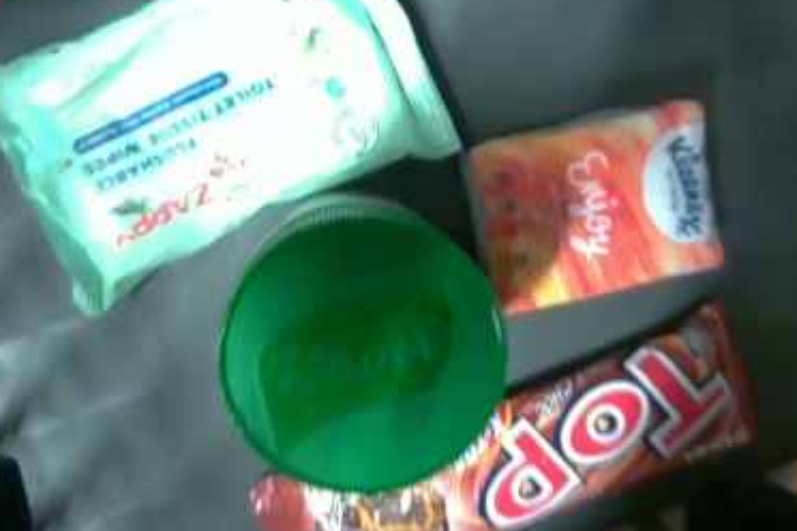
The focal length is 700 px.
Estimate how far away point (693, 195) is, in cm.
21.1
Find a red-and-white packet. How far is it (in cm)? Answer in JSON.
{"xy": [650, 410], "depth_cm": 23.0}
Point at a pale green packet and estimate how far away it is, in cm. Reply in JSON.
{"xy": [249, 93], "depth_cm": 20.4}
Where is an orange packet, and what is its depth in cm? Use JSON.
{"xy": [596, 228], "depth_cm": 21.0}
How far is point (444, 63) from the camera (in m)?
0.225
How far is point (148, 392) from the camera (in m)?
0.240
